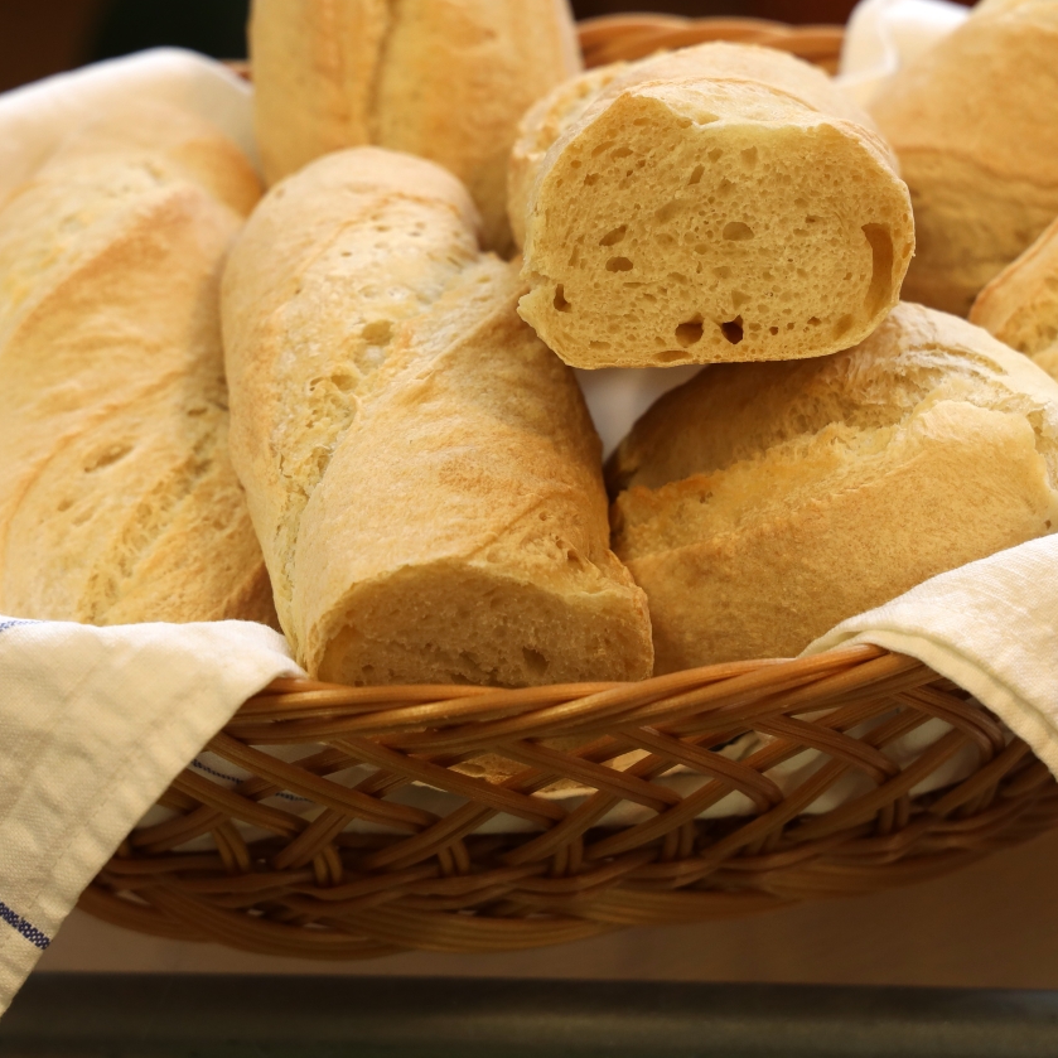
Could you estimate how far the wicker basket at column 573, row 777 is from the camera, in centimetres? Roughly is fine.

Looks like 48 cm.

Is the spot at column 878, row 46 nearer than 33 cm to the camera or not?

no

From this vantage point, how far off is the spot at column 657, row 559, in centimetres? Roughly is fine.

Around 53 cm.

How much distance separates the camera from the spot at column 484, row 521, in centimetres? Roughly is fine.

51 cm.

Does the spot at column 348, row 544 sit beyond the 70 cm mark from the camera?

no

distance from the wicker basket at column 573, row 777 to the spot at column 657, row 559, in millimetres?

My estimate is 63 mm.

